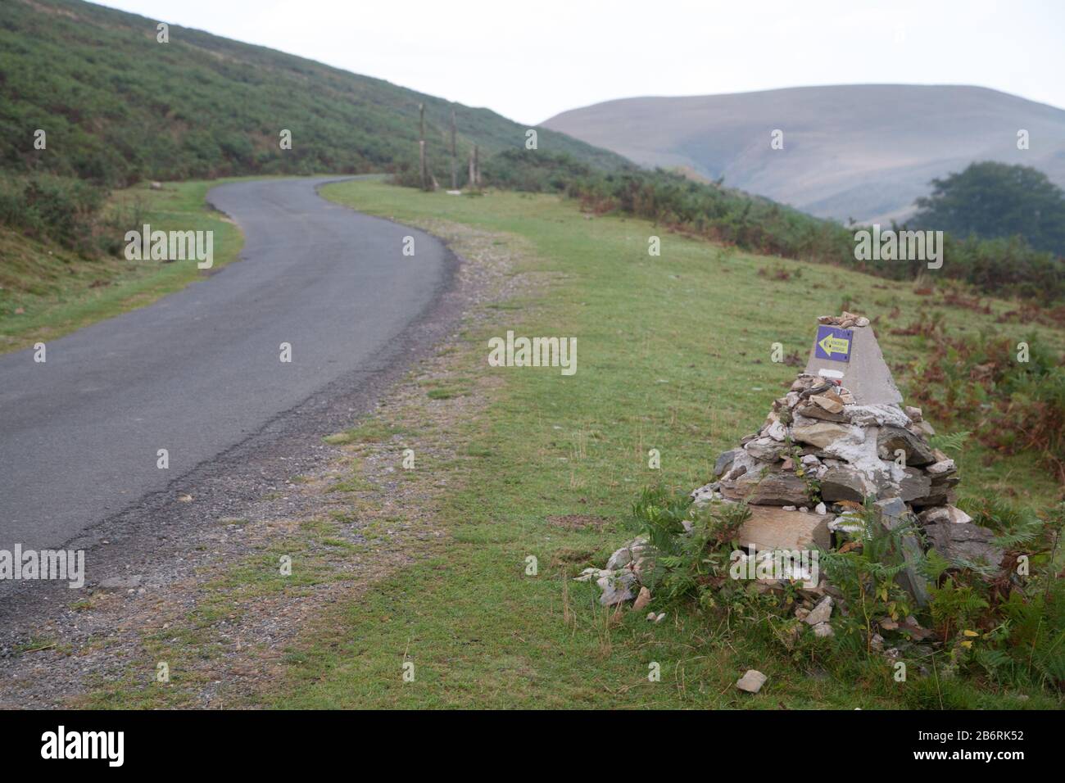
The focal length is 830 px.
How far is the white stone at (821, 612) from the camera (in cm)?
484.0
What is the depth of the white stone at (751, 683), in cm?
451.6
